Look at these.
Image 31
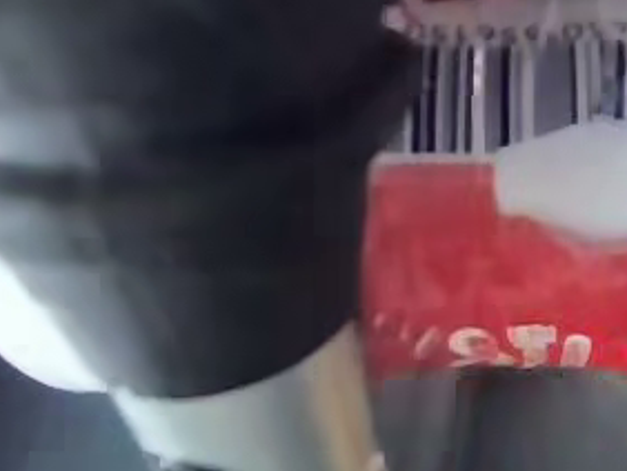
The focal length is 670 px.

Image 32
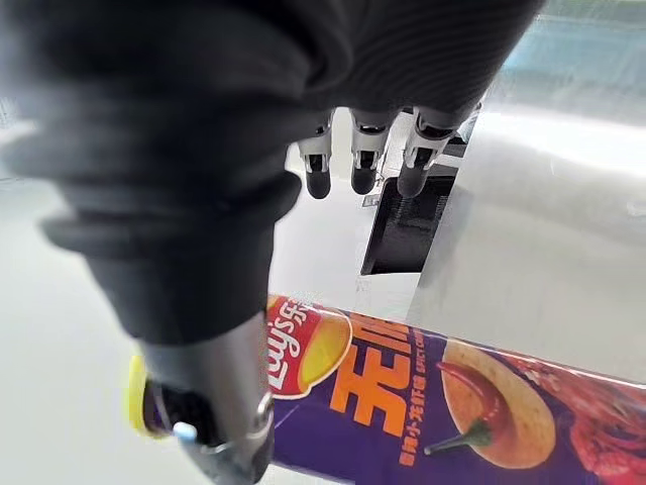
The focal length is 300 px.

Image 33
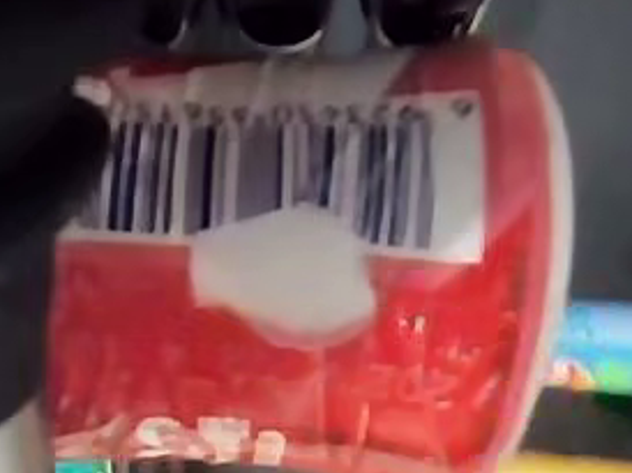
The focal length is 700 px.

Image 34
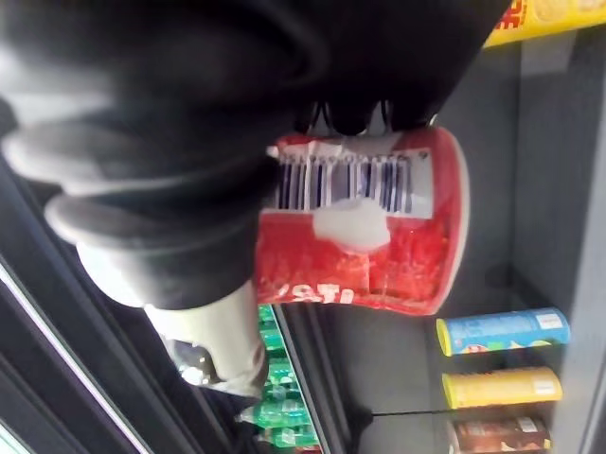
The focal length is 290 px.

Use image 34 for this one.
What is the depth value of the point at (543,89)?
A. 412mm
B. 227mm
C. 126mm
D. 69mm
A
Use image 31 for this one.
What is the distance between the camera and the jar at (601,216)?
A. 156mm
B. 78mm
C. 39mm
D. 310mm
B
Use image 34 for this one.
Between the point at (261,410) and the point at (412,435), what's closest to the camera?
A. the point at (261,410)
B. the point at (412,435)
A
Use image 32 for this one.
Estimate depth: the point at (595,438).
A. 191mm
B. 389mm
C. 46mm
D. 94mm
D
